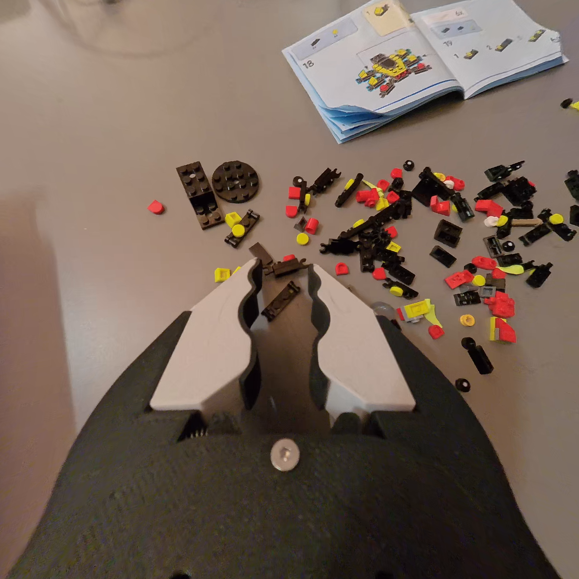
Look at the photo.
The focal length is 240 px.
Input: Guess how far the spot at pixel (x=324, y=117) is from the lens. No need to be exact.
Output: Roughly 0.19 m from the viewpoint.
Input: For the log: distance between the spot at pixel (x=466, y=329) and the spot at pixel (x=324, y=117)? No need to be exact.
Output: It's about 0.19 m.
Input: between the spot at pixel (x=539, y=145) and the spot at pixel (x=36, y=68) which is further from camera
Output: The spot at pixel (x=539, y=145), by depth.
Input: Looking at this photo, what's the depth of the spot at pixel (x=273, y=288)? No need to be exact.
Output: Estimated at 0.16 m.
